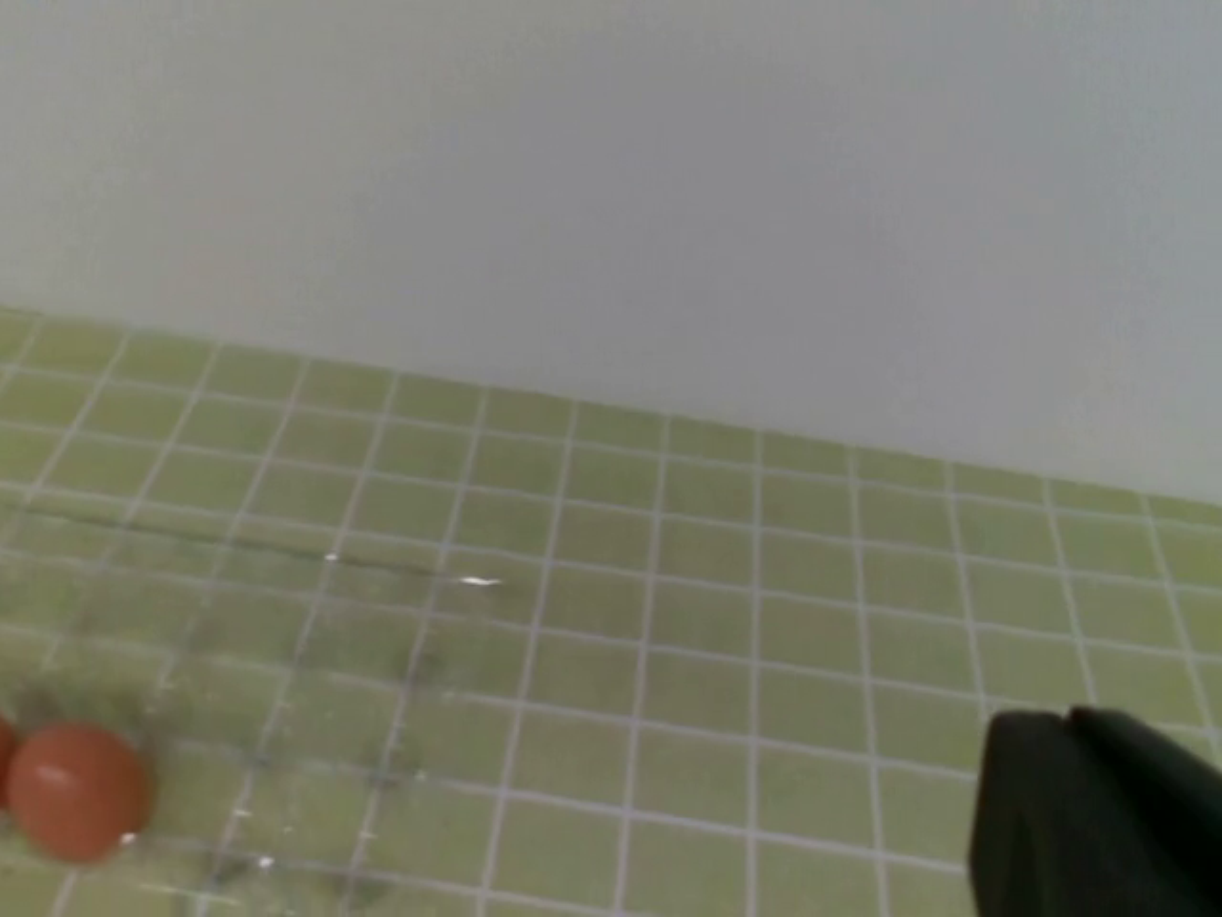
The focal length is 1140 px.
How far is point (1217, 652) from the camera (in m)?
0.52
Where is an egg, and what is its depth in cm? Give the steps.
Location: (79, 784)
Opposite edges: (34, 736), (119, 842)
Apparent size = √((119 − 34)² + (842 − 736)²) = 136 px
True size ≈ 4.6 cm
Depth = focal length × true size / apparent size = 1140 × 4.6 / 136 = 38.6 cm
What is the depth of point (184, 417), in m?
0.57
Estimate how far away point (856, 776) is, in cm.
46.2
